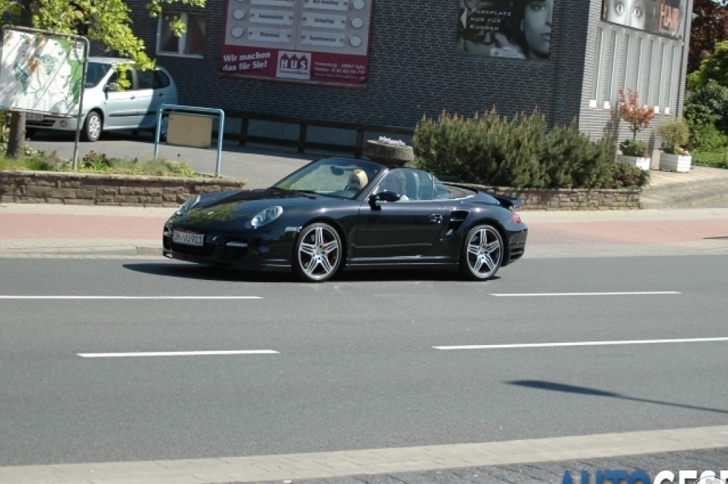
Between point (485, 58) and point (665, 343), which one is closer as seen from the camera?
point (665, 343)

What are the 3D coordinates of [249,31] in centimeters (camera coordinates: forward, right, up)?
(3214, -293, 540)

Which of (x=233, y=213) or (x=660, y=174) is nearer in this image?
(x=233, y=213)

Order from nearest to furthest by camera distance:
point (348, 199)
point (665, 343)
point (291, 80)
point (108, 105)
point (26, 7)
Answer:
point (665, 343)
point (348, 199)
point (26, 7)
point (108, 105)
point (291, 80)

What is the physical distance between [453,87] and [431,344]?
20.3 m

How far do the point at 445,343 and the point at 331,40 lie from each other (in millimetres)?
21483

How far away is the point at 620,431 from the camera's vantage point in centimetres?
806

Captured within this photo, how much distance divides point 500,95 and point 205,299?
19029mm

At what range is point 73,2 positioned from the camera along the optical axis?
1899 centimetres

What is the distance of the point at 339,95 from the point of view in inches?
1242

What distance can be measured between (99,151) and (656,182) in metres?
12.6

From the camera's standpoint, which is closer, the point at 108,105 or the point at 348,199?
the point at 348,199

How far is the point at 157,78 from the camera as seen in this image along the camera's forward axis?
28506 mm

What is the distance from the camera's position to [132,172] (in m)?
19.2

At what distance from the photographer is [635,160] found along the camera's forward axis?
30.4 m

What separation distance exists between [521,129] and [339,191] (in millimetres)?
10074

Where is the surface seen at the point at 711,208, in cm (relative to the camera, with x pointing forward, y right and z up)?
(2764, 758, 73)

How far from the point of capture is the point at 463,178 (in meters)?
23.8

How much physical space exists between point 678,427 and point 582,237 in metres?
12.7

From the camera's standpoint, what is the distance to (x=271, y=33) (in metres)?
32.0

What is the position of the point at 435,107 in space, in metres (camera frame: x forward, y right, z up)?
(30.72, 1.74, 3.26)

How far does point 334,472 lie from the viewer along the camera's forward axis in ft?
21.0

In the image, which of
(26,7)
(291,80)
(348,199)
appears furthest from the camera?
(291,80)
